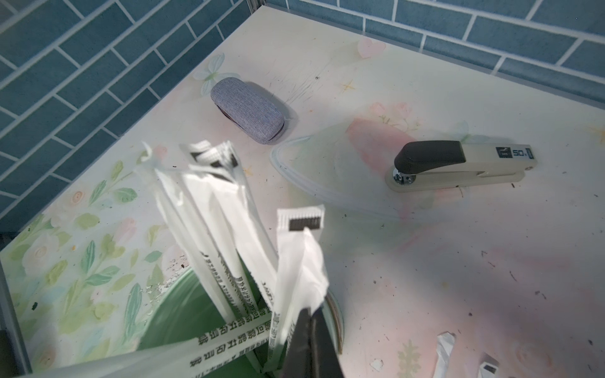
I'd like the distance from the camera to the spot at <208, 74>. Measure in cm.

It's roughly 45.0 cm from the lens.

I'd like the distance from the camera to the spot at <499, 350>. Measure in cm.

It's roughly 20.3 cm from the lens.

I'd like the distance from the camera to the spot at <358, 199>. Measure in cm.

It's roughly 28.6 cm from the lens.

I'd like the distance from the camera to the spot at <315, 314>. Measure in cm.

It's roughly 8.4 cm from the lens.

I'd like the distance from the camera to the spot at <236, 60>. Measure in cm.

It's roughly 45.0 cm from the lens.

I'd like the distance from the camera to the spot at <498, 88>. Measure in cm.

It's roughly 31.1 cm from the lens.

